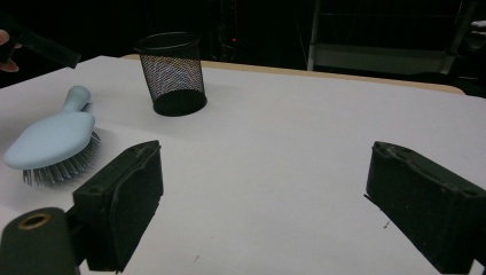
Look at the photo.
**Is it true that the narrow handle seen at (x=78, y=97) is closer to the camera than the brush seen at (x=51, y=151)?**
no

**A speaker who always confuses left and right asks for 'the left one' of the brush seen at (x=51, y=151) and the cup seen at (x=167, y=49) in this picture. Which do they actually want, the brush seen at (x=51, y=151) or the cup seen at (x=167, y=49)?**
the cup

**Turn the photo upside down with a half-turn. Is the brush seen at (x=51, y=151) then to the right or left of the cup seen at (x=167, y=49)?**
right

